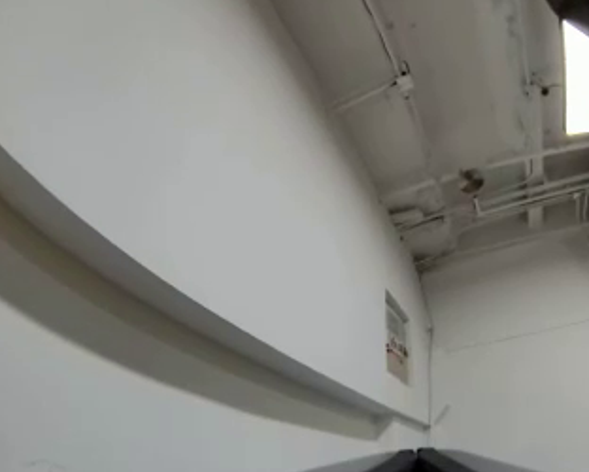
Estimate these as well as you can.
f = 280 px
relative depth the spot at (554, 244) wrt the spot at (493, 59): 39 cm
the spot at (199, 104) depth from viewpoint: 88 cm
the spot at (199, 104) to the spot at (493, 59) dist: 176 cm
estimated depth of the spot at (463, 108): 175 cm
range to the spot at (372, 61): 160 cm
direct distance the spot at (463, 108)–the spot at (372, 61): 71 cm
the spot at (150, 355) distance from viewpoint: 68 cm
